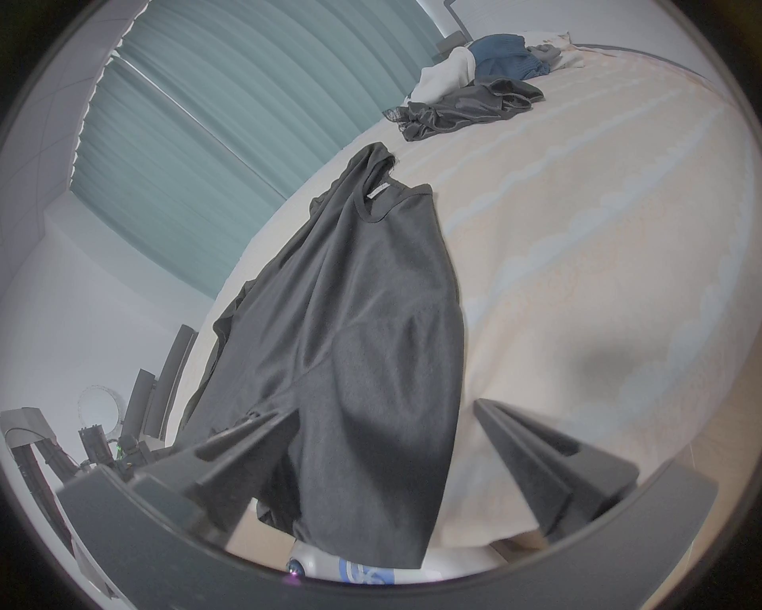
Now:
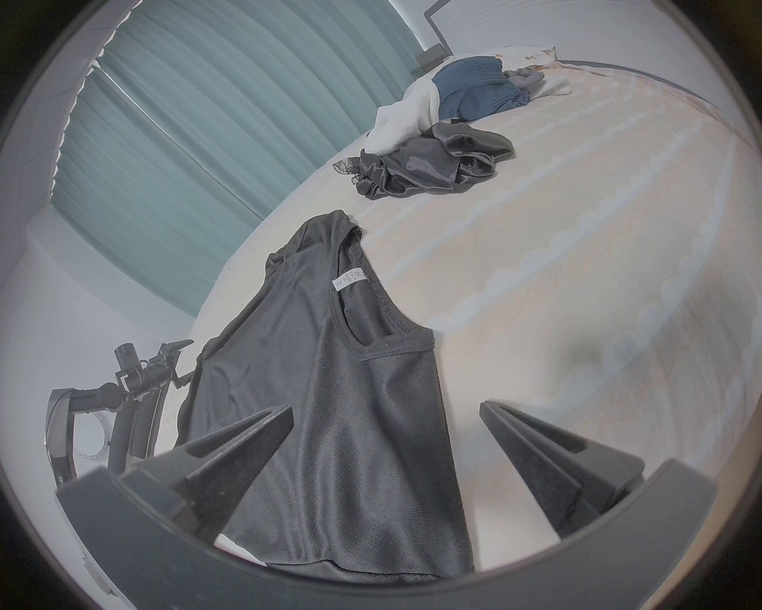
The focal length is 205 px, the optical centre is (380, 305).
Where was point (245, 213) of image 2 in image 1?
[269, 194]
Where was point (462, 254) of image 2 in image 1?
[519, 145]
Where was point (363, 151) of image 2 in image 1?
[410, 102]
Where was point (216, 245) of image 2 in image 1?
[239, 226]
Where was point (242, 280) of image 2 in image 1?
[275, 237]
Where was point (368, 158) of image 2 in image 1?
[416, 106]
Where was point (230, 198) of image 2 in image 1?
[254, 179]
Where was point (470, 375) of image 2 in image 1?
[556, 193]
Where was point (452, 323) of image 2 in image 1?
[527, 174]
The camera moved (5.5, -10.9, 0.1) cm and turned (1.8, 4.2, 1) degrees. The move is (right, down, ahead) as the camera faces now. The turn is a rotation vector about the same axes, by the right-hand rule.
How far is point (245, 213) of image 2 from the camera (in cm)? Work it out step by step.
Match in image 1: (269, 194)
Lens distortion: too large to triangulate
Estimated depth ≈ 137.2 cm
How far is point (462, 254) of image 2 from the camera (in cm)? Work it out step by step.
Match in image 1: (519, 145)
Lens distortion: too large to triangulate
Estimated depth ≈ 15.2 cm
